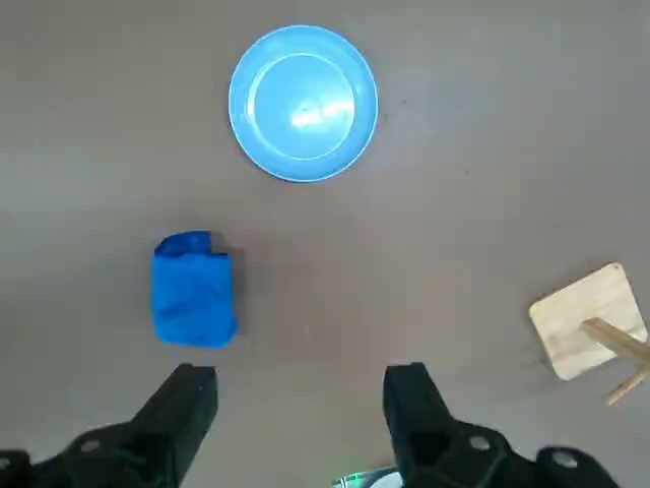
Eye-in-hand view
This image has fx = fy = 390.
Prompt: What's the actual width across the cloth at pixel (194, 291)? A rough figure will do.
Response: Probably around 12cm.

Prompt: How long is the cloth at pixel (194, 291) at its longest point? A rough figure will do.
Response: Best guess, 17cm.

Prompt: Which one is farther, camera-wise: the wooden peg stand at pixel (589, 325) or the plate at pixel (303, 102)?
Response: That's the wooden peg stand.

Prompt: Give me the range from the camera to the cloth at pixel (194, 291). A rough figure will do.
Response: About 56cm.

